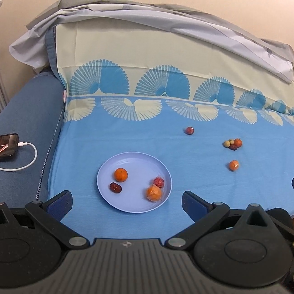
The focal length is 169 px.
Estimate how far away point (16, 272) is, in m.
0.036
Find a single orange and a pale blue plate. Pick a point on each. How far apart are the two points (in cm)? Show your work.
Single orange: pixel (233, 165), depth ~ 48.7 cm
Pale blue plate: pixel (133, 162), depth ~ 50.3 cm
Gap across the image ~ 33.9 cm
Depth gap = 50.3 - 48.7 = 1.6 cm
Distance = sqrt(gap across the image**2 + depth gap**2) = sqrt(33.9**2 + 1.6**2) = 33.9 cm
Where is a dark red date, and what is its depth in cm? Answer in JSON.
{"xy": [115, 187], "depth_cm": 42.5}
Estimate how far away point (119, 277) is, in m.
0.043
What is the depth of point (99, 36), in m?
0.578
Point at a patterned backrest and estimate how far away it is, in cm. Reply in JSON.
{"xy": [167, 75], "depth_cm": 70.7}
